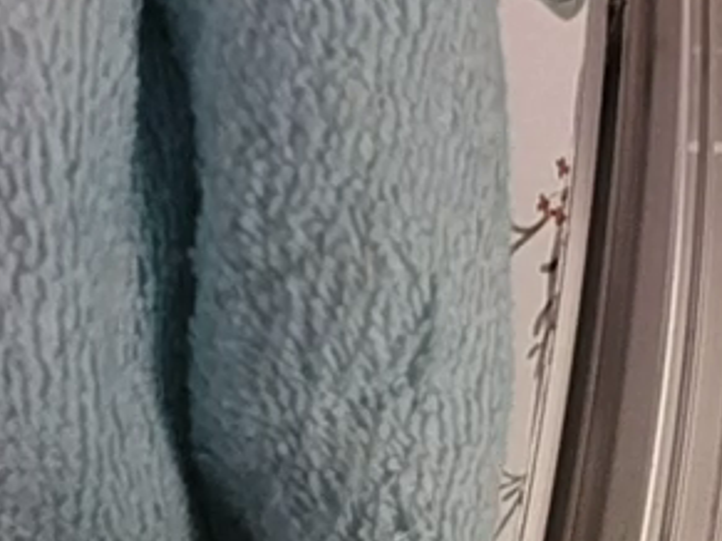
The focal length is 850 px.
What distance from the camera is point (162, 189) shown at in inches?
3.27

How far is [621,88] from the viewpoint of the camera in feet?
0.65

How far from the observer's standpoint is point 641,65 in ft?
0.68

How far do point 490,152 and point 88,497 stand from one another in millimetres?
51

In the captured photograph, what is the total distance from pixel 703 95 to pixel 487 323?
0.545 feet

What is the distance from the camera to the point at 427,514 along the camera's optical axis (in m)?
0.08

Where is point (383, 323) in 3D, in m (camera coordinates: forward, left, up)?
(0.077, -0.002, -0.005)

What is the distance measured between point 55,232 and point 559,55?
12.6cm

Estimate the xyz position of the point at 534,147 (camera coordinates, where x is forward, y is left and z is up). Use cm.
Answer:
(15.7, -3.3, 2.3)

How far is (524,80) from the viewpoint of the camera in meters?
0.16

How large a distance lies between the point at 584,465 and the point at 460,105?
0.444 feet

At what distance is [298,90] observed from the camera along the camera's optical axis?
7.3 centimetres

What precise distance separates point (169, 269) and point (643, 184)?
6.02 inches

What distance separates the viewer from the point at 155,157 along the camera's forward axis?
8.2 cm

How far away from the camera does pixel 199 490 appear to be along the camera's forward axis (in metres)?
0.09

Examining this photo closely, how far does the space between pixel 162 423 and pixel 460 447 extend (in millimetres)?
29

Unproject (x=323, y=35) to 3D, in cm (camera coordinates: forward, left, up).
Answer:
(7.2, 0.3, 2.1)

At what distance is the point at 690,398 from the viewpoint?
19.9 cm
